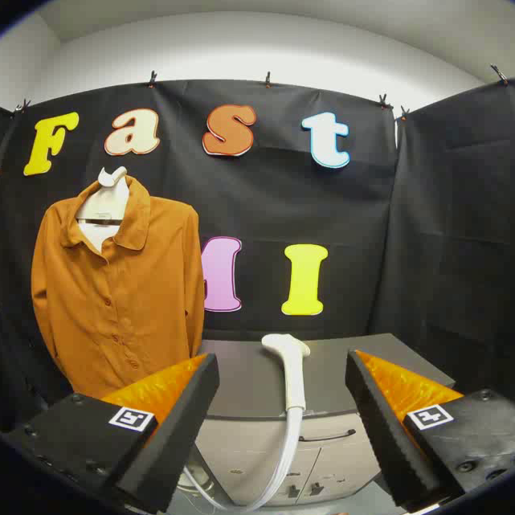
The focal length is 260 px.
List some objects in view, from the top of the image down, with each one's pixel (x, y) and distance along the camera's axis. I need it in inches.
1. yellow letter: [136, 131], 31.5 in
2. brown letter S: [229, 134], 34.9 in
3. white clothes hanger: [106, 206], 18.5 in
4. pink letter: [218, 254], 36.5 in
5. yellow letter: [306, 259], 38.9 in
6. orange shirt: [127, 311], 18.2 in
7. white handheld garment steamer: [292, 351], 20.3 in

